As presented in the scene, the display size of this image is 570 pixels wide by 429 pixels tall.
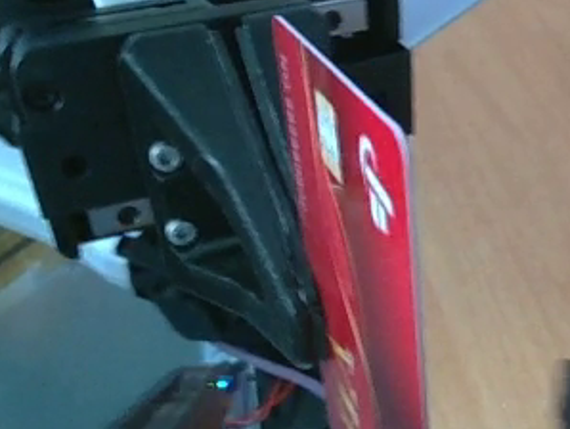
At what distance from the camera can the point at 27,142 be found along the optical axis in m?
0.183

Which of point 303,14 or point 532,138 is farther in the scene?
point 532,138

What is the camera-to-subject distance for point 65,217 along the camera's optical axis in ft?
0.658

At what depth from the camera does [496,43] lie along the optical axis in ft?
1.944

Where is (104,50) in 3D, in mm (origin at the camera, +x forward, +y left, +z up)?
(173, 40, 37)

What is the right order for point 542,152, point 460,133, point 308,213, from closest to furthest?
point 308,213 → point 542,152 → point 460,133

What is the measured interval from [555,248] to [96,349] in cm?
42.5

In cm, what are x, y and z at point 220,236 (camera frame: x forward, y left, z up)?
(18.6, 1.5, -0.5)

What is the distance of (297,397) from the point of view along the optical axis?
19.69 inches

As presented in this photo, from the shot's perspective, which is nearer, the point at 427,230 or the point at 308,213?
the point at 308,213

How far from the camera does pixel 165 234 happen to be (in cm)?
18.8

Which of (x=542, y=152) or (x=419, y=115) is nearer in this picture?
(x=542, y=152)

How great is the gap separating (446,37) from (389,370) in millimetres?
585

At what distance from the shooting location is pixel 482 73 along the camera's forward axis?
1.907 feet

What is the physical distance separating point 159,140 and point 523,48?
1.516 feet

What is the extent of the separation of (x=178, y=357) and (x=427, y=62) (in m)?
0.318

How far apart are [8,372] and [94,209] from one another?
627mm

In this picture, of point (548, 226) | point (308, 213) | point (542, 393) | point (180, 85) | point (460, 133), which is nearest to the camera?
point (308, 213)

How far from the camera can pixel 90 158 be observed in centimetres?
19.1

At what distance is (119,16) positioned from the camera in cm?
18.1

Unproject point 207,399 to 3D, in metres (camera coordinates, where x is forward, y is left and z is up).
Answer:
(0.092, 0.009, -0.021)

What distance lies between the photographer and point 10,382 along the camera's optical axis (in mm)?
763

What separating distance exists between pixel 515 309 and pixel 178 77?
336 mm
